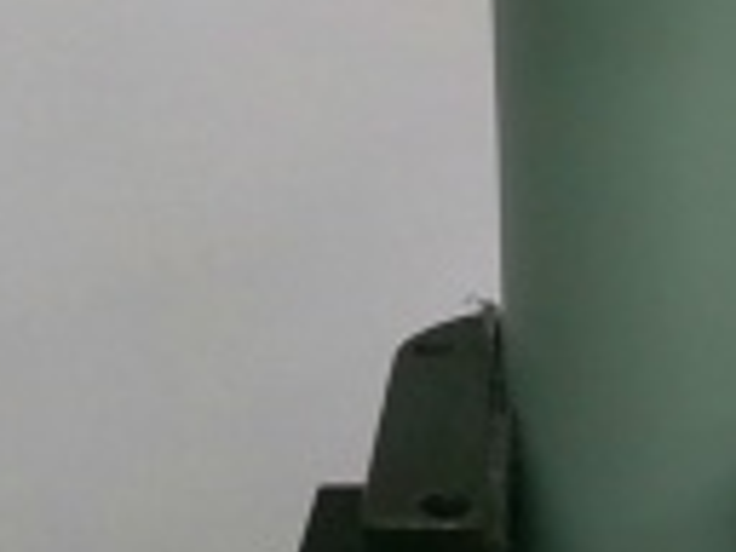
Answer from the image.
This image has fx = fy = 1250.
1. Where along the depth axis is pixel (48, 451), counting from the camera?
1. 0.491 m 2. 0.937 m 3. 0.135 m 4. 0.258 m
4
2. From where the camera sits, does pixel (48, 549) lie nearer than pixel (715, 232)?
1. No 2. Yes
1
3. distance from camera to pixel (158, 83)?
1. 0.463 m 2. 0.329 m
2
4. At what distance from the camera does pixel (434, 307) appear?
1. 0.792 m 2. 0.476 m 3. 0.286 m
3
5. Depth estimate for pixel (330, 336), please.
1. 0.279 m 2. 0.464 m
1
